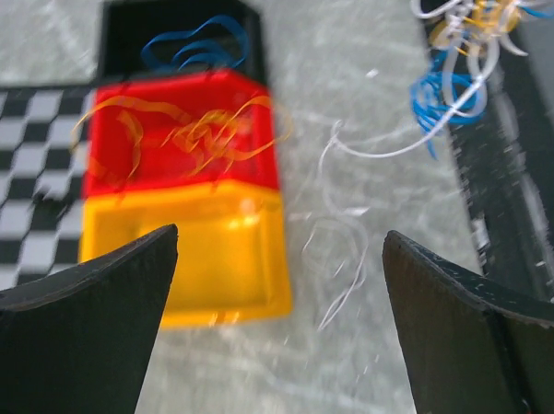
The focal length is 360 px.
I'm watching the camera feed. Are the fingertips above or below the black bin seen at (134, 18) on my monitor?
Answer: below
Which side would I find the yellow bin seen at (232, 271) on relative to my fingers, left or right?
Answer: left
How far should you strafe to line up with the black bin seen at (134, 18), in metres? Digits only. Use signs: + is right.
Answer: -0.188
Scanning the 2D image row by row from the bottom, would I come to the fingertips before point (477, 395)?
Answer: no
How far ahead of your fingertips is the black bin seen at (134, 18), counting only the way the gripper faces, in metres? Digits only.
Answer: 0.347
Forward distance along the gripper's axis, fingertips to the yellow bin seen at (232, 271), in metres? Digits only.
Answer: 0.096
